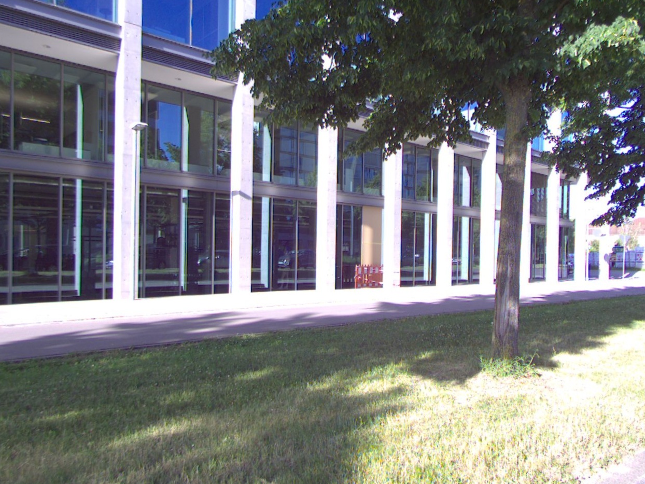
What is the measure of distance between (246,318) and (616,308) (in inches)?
406

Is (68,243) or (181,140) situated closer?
(68,243)

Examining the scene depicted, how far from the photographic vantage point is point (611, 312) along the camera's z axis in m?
13.6

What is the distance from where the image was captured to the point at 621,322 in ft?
37.0

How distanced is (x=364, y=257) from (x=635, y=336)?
47.0 feet

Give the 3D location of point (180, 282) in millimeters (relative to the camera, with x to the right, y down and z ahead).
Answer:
(-4754, 1302, 17036)

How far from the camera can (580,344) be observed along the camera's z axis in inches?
328

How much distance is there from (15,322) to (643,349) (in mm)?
10822

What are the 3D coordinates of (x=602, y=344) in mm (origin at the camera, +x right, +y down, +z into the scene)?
(4492, 1591, 8354)

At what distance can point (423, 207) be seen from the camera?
25.4 meters

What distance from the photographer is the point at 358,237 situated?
888 inches

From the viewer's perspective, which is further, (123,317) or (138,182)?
(138,182)

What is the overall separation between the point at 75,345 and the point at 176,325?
7.43 feet

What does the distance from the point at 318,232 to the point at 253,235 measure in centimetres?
325

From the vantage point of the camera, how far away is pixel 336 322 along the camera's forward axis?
10.8 metres

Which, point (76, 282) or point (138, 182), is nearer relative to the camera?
point (138, 182)

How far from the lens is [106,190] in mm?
15442

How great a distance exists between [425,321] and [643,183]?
7512mm

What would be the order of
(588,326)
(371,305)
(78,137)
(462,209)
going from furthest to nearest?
(462,209), (78,137), (371,305), (588,326)

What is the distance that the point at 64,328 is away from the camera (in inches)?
360

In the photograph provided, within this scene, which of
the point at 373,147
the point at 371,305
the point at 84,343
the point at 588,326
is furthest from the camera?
the point at 371,305

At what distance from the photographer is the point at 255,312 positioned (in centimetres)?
1203

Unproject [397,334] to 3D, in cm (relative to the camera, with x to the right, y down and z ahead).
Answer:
(132, 157, 909)
